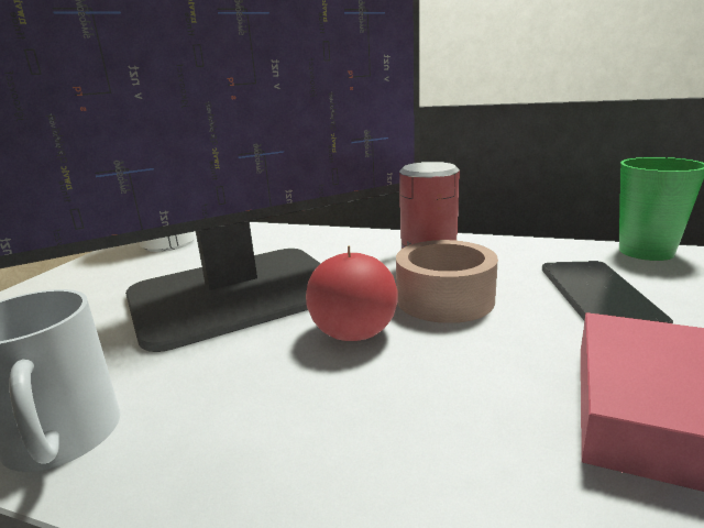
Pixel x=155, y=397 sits 0.369 m from the camera.
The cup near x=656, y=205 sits 0.532 m from the camera.
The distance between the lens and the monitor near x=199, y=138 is 0.464 m.
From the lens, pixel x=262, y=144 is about 0.496 m away.
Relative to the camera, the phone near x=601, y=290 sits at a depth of 0.478 m.
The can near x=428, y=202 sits 0.516 m from the camera.
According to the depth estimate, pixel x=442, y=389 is 0.359 m from the camera.
